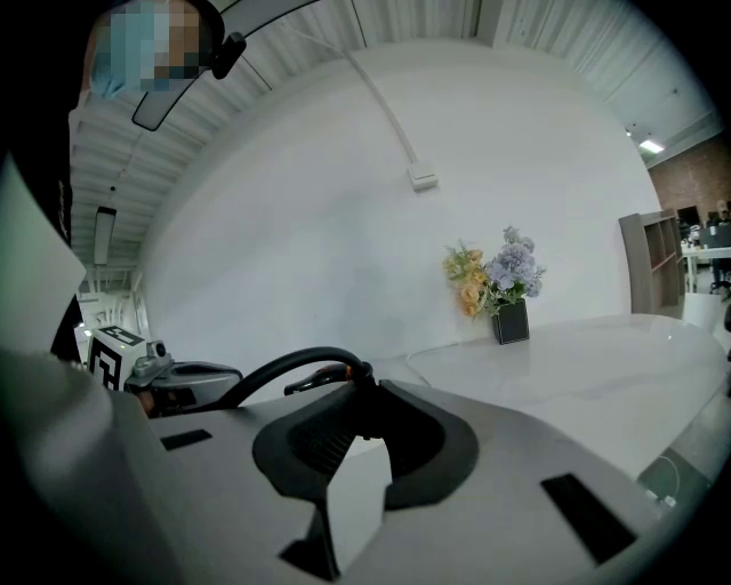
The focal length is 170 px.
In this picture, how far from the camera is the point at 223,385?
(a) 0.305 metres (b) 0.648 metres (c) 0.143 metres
c
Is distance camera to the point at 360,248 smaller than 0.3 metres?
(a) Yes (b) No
b
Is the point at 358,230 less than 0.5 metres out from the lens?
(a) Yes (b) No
b
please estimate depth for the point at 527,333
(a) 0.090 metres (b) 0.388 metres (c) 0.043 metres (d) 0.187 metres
b
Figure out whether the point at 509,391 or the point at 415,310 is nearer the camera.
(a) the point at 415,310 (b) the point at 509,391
b
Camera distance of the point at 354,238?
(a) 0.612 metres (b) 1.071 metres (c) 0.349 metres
a
